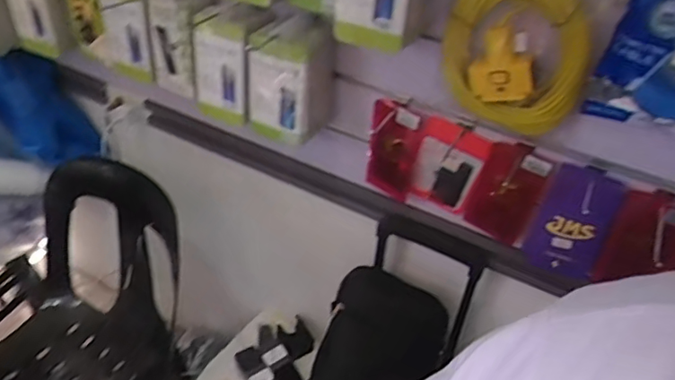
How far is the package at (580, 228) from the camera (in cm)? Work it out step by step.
Endpoints: (596, 169), (551, 269)
Real span: about 15.8 cm
Apparent span = sqrt((596 - 551)^2 + (269 - 169)^2) = 110 px
Focal length: about 550 px
Depth = focal length * real span / apparent span = 550 * 15.8 / 110 = 79.0 cm
